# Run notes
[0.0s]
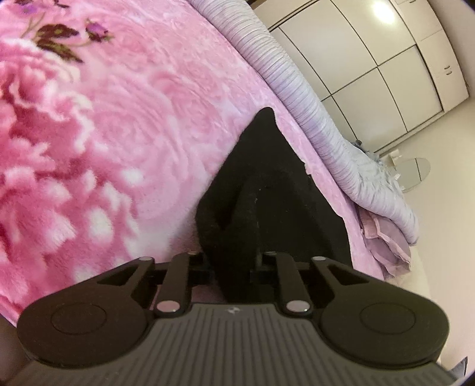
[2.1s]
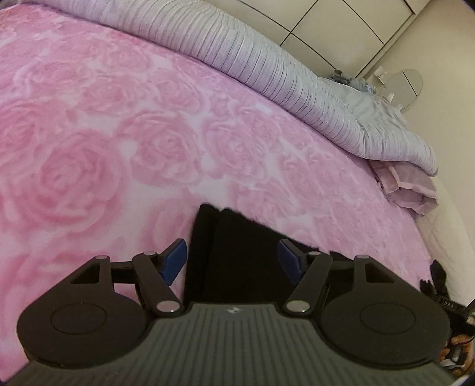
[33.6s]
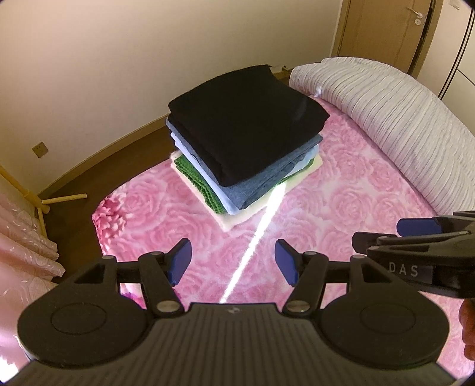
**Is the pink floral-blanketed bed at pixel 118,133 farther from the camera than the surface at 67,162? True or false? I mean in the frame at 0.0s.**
true

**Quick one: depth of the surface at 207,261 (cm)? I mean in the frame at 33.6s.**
about 42.3 cm

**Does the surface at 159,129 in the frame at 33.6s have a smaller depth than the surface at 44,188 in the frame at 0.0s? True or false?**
false

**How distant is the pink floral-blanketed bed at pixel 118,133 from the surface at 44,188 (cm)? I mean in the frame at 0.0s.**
about 7.0 cm

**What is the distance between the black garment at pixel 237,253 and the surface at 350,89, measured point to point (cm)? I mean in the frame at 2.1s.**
about 119.6 cm

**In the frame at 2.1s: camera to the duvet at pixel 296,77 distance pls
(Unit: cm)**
about 55.4 cm

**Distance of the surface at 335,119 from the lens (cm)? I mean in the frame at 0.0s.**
about 198.2 cm

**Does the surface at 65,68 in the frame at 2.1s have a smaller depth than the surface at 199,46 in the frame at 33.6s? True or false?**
true

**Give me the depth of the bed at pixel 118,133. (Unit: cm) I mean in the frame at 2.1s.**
about 22.1 cm

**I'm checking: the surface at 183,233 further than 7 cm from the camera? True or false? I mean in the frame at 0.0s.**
true

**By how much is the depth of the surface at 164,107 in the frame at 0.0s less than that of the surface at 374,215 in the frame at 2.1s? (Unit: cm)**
34.7 cm

